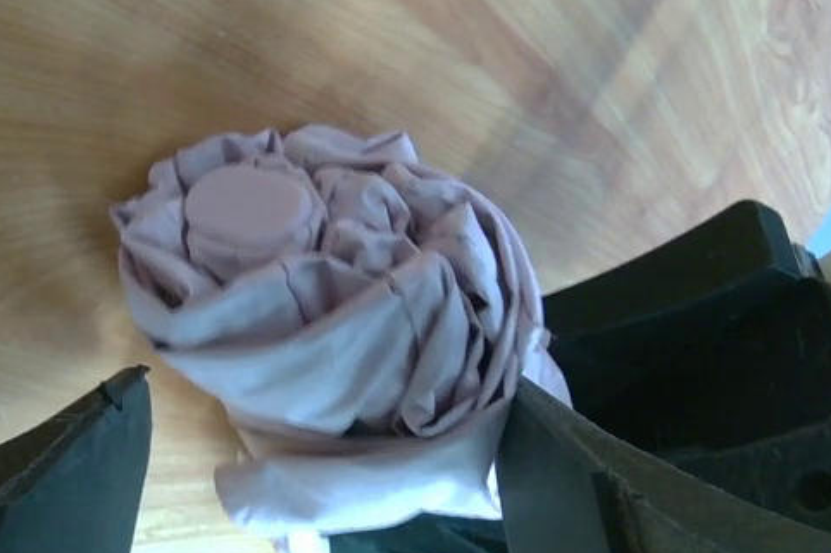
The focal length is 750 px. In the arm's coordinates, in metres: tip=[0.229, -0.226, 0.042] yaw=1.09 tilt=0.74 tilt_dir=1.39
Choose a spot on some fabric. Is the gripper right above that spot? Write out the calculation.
Fabric: at (330, 276)
Where the gripper would land: (213, 291)
Offset right in the image ≈ -0.003 m
Offset up in the image ≈ 0.032 m
Image right, in the arm's axes = (cos(yaw), sin(yaw)) = (cos(1.09), sin(1.09)) = (0.462, 0.887)
Image up, in the arm's axes = (-sin(yaw), cos(yaw)) = (-0.887, 0.462)
Move = offset right × image right + offset up × image up = -0.003 × (0.462, 0.887) + 0.032 × (-0.887, 0.462) = (-0.030, 0.012) m
Target = tip + move = (0.229, -0.226) + (-0.030, 0.012) = (0.199, -0.214) m
Distance to move = √((-0.030)² + 0.012²) = 0.032 m
Lined up (within 0.02 m)? 0.032 ≥ 0.02, so no
